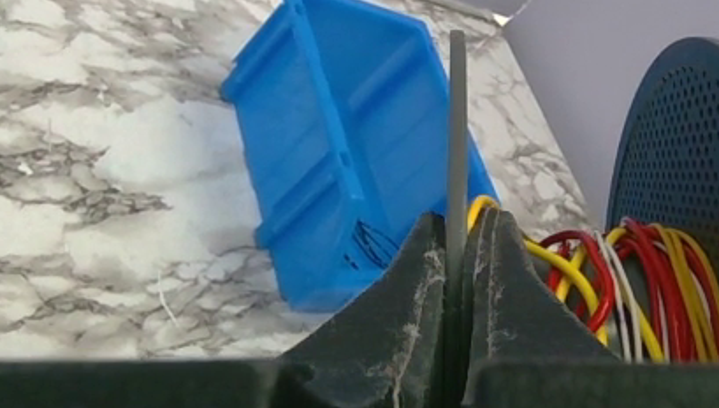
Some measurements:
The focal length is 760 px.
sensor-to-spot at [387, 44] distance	678 mm
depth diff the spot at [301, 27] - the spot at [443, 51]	-344 mm
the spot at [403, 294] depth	101 mm
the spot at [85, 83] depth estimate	574 mm
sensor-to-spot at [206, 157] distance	602 mm
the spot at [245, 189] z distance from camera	608 mm
